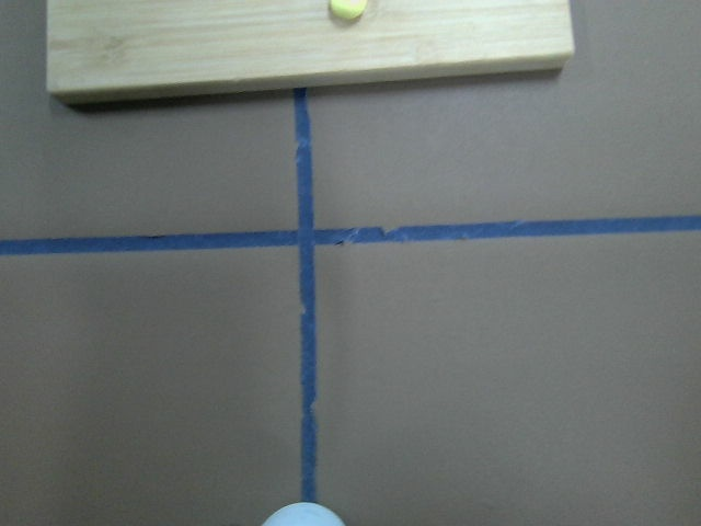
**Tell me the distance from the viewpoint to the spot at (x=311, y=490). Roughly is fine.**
Approximately 32 cm

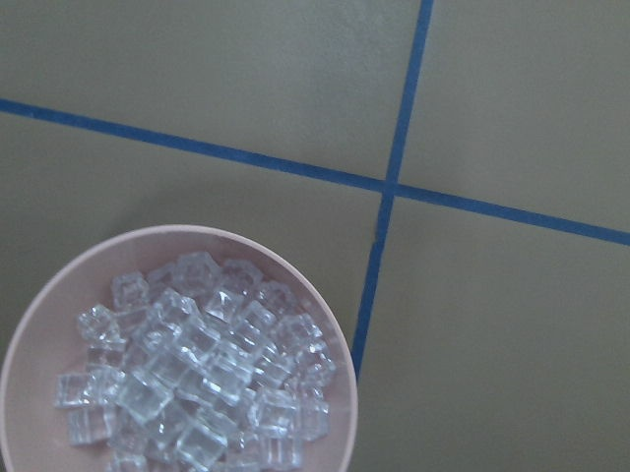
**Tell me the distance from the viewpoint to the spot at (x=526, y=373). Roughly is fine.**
Approximately 36 cm

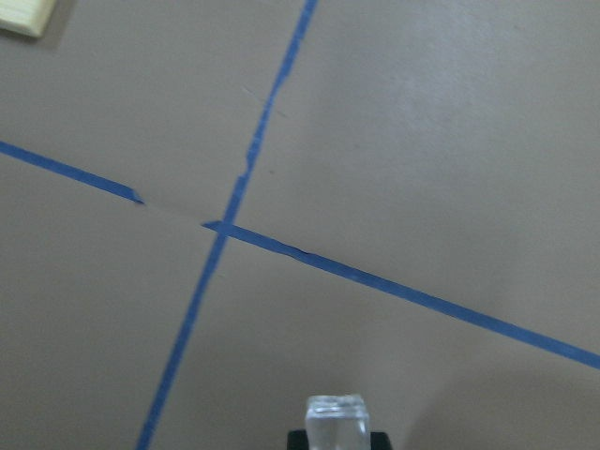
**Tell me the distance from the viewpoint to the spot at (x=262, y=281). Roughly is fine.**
Approximately 35 cm

